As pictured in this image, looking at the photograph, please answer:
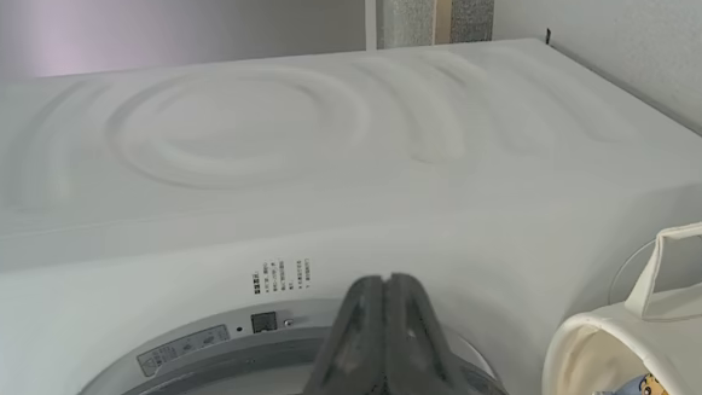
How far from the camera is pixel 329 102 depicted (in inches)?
25.65

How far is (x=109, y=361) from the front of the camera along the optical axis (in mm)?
477

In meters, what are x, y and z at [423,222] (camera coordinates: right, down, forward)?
(0.056, 0.021, 0.465)

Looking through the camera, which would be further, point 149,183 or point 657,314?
point 149,183

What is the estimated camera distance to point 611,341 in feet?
1.748

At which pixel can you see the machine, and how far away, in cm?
(294, 172), 51.8 cm

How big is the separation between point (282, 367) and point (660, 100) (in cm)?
50.6

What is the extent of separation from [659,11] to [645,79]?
76 millimetres

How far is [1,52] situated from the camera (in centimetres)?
118.1

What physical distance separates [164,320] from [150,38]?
90.6 cm

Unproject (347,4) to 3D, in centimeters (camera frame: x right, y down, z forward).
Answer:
(-1.0, -41.1, 127.5)

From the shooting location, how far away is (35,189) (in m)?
0.503

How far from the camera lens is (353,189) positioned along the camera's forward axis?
49.3 cm

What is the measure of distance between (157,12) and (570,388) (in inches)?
40.82

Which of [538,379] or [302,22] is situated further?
[302,22]

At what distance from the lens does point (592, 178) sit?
50.6 cm

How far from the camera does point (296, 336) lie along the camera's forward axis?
456 mm

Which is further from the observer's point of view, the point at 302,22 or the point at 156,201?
the point at 302,22
